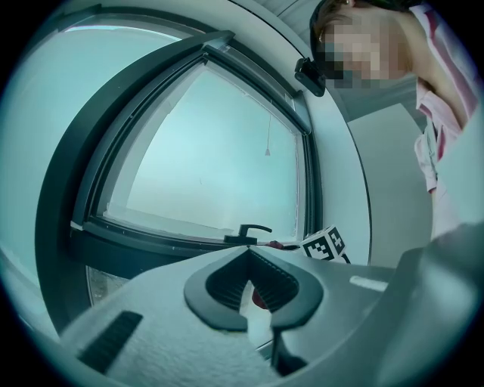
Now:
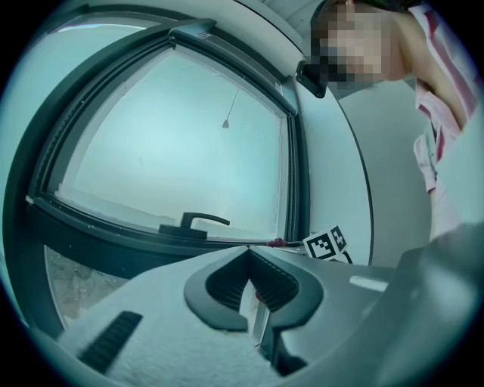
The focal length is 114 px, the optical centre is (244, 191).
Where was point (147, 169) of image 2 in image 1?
[206, 190]
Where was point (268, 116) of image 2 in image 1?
[286, 135]
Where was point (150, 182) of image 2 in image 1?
[211, 201]
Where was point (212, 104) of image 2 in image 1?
[247, 128]
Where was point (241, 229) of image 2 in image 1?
[274, 234]
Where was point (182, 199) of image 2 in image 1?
[235, 213]
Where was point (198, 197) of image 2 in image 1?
[246, 211]
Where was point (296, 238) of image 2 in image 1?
hidden
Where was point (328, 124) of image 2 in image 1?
[337, 143]
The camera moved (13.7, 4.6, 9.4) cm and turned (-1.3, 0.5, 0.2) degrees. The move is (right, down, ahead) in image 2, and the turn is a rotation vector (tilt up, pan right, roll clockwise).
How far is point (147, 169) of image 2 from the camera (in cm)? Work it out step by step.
In image 1: (206, 190)
Lens distortion: too large to triangulate
Depth by eye ≈ 24.2 cm
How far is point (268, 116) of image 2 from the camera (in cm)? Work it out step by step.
In image 1: (286, 135)
Lens distortion: too large to triangulate
Depth by eye ≈ 58.5 cm
